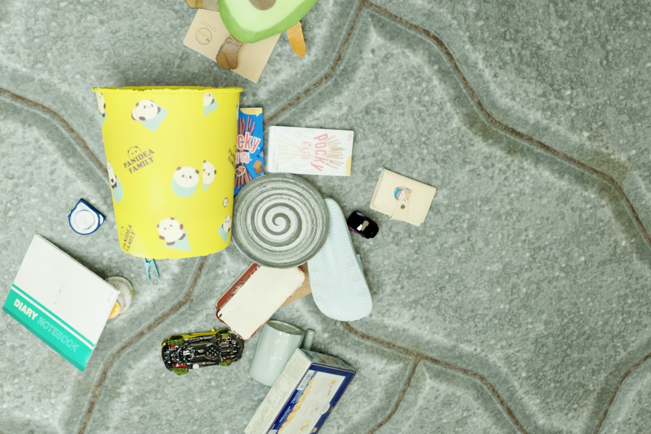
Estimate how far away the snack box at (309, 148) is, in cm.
102.1
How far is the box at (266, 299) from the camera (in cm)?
100.6
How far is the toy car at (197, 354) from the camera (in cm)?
103.5
